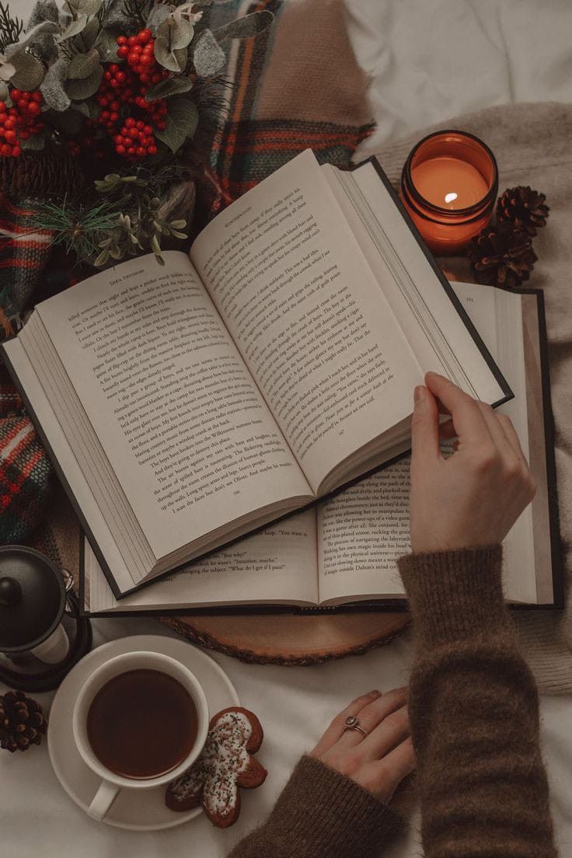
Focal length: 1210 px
1. How wide should I open the fingers to get around the white saucer?
That'd be about 5.7 in.
2. Now find how far the white saucer located at (74, 764) is from the amber glass candle jar located at (449, 189).
~21.3 in
3. Please tell me how long the open book located at (379, 510) is.
close to 14.9 in
4. Is the book page located at (308, 315) small enough across to fit a 7 in opening?
yep
5. What would a ruler say the book page located at (308, 315) is, lengthwise?
Best guess, 8.3 in.
6. For a two-finger grasp, how wide is the amber glass candle jar?
Around 3.0 in across.
7. How far should the jaws open to grab the white teacup?
Somewhere near 3.7 in.
